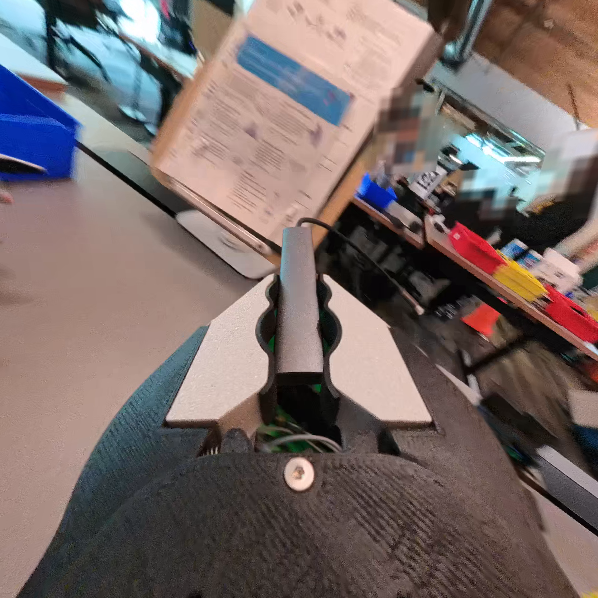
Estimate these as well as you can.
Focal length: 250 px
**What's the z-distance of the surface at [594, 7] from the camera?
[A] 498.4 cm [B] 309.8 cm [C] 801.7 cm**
B

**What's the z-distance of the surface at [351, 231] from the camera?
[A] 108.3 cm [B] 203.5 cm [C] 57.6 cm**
B

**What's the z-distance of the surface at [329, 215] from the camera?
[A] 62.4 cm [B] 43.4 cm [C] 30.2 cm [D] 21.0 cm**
B

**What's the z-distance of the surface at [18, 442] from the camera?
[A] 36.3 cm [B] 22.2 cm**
B

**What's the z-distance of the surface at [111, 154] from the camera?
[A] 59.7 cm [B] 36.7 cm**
A

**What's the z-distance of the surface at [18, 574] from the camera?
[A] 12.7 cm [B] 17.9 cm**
B

